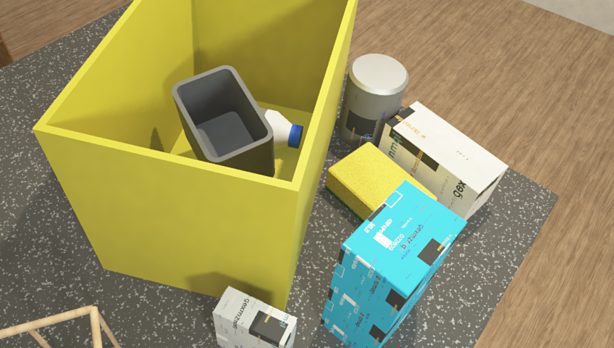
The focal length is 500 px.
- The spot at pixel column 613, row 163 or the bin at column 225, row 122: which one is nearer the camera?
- The bin at column 225, row 122.
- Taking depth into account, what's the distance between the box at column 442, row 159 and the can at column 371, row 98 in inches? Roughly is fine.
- ~4 in.
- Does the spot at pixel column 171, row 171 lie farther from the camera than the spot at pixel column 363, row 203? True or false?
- False.
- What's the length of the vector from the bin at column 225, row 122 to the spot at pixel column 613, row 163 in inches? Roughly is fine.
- ~75 in.
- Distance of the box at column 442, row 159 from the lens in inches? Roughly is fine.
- ~23 in.
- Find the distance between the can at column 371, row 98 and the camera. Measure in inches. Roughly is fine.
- ~23 in.
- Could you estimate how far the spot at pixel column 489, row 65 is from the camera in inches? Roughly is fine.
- ~90 in.
